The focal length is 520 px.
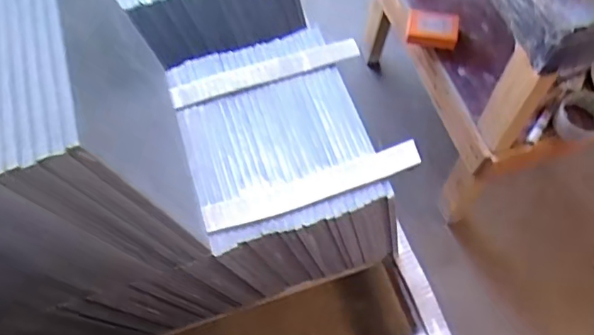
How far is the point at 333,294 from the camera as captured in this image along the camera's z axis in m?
1.075

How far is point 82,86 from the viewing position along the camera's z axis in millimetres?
437

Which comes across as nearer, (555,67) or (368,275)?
(555,67)

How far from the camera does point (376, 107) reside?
134.5cm

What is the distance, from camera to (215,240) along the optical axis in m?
0.673

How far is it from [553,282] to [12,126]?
3.343 feet

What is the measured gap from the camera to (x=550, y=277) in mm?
1057

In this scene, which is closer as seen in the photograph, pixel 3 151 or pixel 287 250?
pixel 3 151

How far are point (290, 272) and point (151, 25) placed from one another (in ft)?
1.626

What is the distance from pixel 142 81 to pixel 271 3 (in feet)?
1.393

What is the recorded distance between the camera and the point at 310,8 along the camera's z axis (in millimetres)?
1940

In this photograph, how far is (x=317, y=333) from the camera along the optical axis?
1073 mm

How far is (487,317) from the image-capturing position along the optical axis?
1.074m

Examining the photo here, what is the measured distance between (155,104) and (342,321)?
0.632 m

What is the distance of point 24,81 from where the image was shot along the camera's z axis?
16.53 inches

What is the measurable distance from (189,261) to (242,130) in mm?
205

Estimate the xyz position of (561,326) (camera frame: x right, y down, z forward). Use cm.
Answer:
(52.7, 31.6, 104.7)

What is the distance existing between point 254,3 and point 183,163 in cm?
43.1

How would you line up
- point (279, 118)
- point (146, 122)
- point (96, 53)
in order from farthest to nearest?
point (279, 118) > point (146, 122) > point (96, 53)

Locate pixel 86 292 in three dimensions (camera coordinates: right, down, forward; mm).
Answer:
(-257, 152, 640)

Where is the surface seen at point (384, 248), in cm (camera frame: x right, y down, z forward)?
(15.7, 14.6, 94.1)

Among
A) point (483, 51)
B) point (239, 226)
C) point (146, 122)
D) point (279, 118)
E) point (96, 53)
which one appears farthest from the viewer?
point (483, 51)
